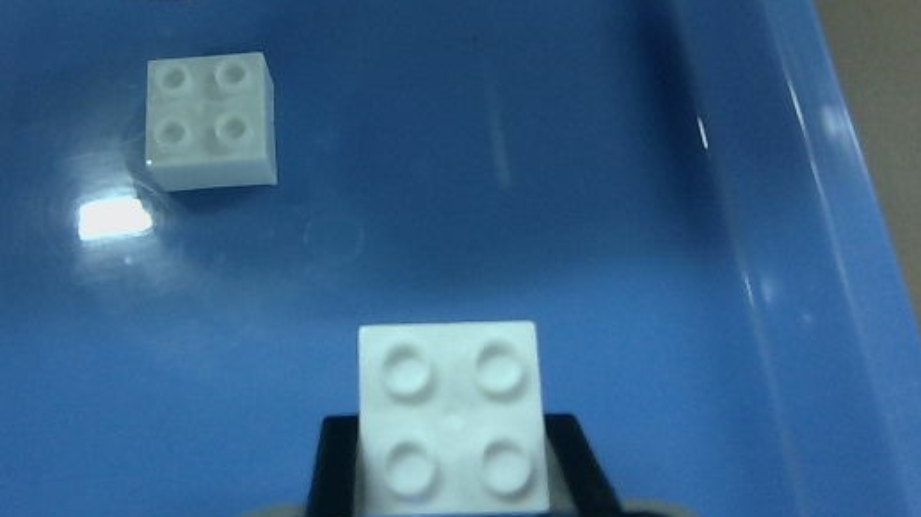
[INFO] the white block near 452,430 est. width: 3.1 centimetres
[INFO] depth reading for the white block near 452,430: 14.0 centimetres
